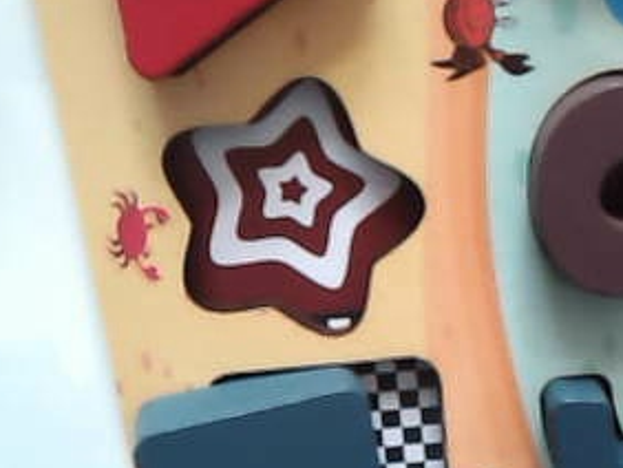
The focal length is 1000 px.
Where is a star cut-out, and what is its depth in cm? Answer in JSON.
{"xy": [301, 257], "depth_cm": 14.7}
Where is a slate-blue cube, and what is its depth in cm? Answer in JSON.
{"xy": [257, 466], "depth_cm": 13.6}
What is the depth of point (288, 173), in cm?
14.3
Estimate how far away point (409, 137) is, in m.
0.137
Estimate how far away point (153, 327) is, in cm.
14.7
